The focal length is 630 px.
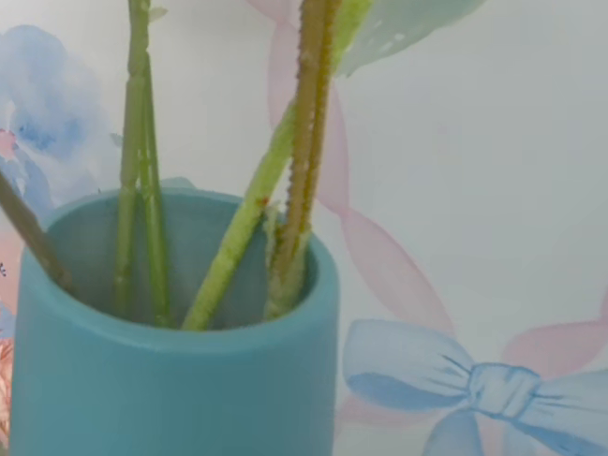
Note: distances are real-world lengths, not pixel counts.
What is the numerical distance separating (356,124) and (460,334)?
0.364ft

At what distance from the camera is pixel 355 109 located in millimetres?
336

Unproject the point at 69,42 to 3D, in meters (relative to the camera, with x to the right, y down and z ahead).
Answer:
(-0.135, -0.104, 0.352)

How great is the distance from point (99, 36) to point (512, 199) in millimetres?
218

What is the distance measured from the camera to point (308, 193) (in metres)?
0.15

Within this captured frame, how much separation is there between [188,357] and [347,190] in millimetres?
240

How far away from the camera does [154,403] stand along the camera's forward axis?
0.12 metres

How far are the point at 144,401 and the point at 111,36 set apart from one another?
0.27 metres

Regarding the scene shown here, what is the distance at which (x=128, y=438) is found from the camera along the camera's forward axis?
0.402 feet

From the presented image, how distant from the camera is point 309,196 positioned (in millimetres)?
155

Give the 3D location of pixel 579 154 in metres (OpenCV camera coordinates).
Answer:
(0.104, -0.030, 0.325)

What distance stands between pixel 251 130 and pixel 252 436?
0.24 m

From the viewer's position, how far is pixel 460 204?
1.125 feet

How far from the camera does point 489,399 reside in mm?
376

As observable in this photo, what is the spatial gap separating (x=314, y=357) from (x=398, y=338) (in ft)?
0.80

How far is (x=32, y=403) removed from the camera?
130 millimetres

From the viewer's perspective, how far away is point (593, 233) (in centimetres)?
33.6

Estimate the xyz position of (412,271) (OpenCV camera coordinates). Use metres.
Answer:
(0.047, 0.019, 0.360)
